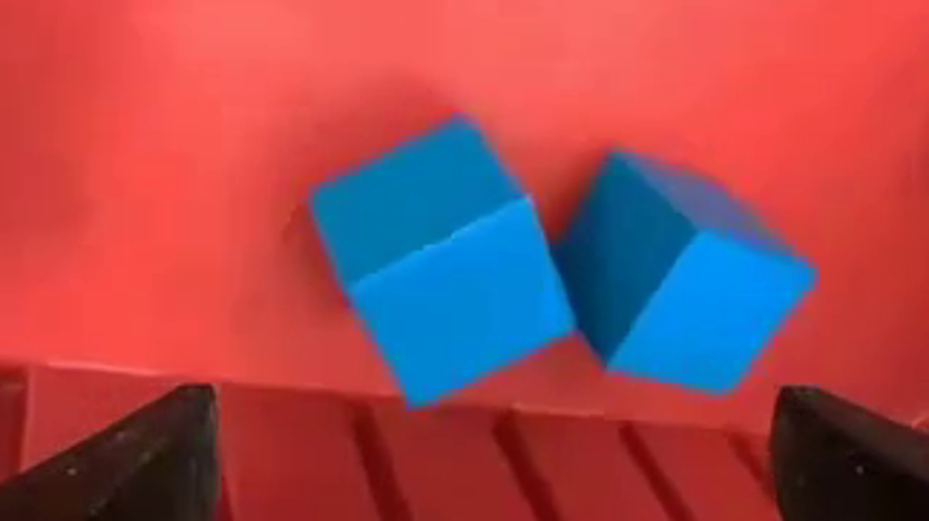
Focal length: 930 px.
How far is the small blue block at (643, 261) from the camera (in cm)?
16.8
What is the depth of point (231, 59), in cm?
14.7
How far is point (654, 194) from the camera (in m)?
0.163
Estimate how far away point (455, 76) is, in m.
0.159
